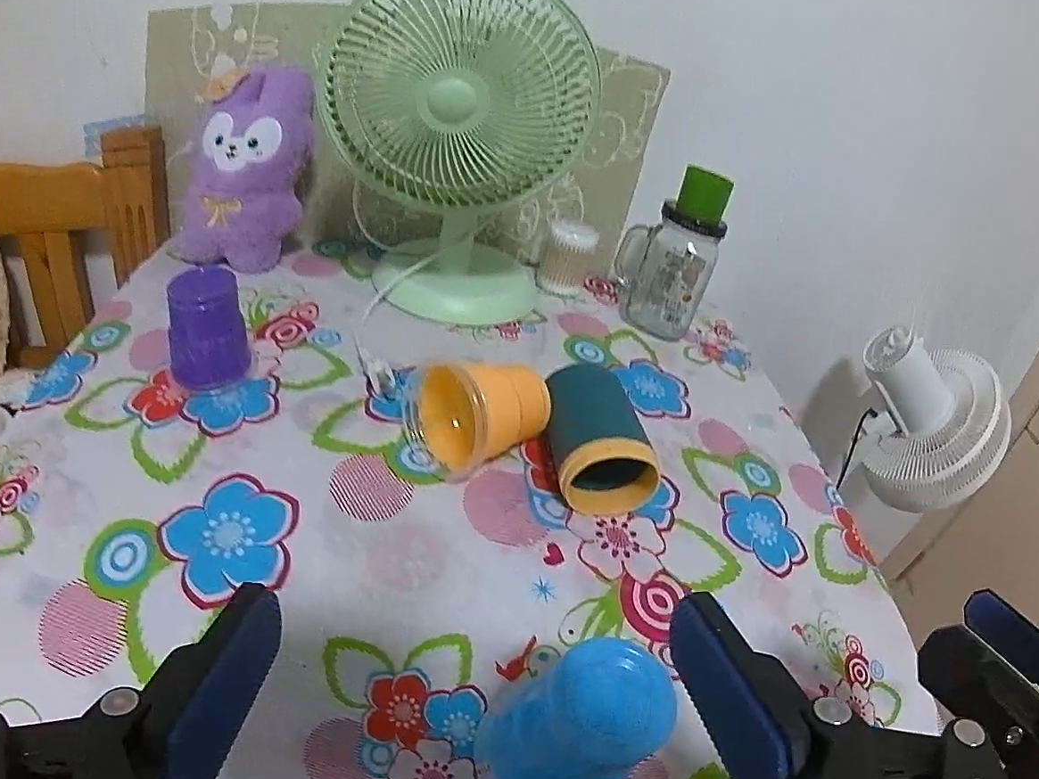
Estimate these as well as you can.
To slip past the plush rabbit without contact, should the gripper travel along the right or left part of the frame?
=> right
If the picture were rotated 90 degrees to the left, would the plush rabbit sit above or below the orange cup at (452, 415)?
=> below
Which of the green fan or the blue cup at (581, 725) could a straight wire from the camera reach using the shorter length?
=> the blue cup
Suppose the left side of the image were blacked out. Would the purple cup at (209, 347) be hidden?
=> yes
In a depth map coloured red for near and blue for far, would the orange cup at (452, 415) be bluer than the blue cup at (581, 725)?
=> yes
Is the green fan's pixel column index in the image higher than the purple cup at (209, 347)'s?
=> yes
